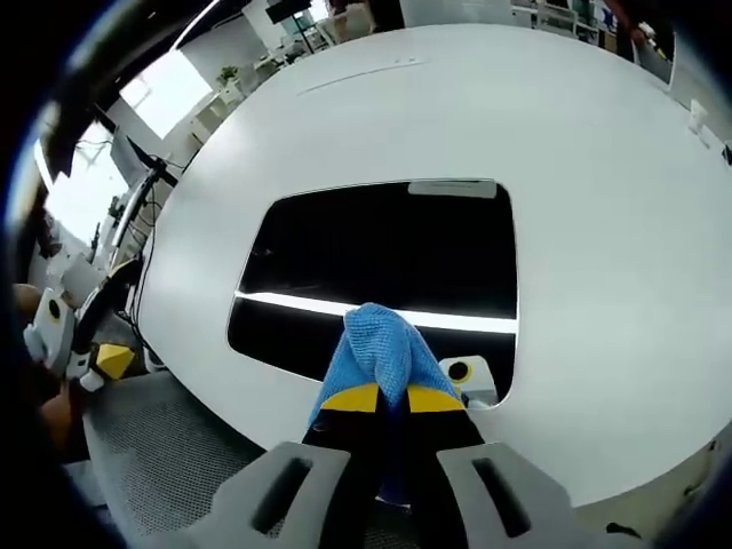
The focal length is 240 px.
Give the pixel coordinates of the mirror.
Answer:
(378, 263)

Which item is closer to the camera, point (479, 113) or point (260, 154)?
point (479, 113)

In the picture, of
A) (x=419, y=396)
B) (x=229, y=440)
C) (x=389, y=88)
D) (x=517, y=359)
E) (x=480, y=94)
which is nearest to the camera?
(x=419, y=396)

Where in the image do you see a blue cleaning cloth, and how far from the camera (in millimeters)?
(378,343), 102 millimeters

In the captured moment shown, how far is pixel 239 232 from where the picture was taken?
0.810 feet

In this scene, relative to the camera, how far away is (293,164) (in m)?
0.267

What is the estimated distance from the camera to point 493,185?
0.526 ft

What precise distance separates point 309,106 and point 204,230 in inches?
11.23

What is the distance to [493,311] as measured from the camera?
0.128 m

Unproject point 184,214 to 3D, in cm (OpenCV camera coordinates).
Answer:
(-40.0, -13.1, 36.5)

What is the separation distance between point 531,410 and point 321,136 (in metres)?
0.355

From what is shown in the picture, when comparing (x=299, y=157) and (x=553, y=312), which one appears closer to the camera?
(x=553, y=312)

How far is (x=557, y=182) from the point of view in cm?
14.8

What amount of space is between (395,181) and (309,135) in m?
0.190

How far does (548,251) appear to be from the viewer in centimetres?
13.3

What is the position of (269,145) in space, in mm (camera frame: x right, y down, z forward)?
(-180, -218, 324)

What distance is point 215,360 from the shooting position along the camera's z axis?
18.7cm

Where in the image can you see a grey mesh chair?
(172, 458)

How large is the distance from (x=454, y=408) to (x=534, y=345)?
2.82 inches

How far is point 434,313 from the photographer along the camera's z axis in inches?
5.46
